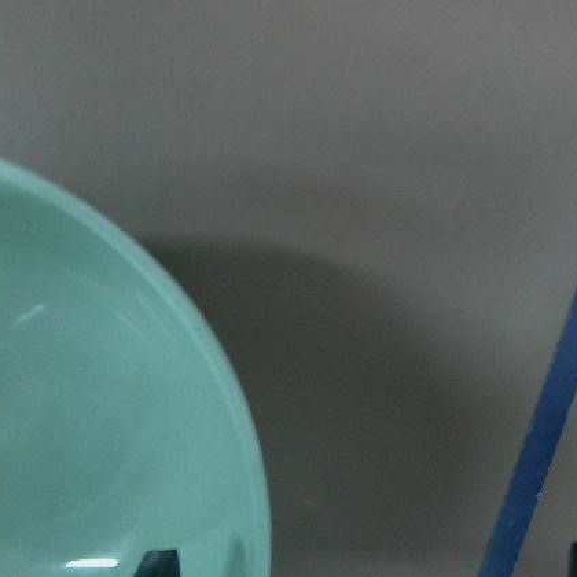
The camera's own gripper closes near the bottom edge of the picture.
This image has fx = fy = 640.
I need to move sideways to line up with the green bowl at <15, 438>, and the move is 9.9 centimetres to the left.
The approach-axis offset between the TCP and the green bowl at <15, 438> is 2.3 centimetres.
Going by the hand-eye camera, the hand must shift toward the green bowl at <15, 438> up.
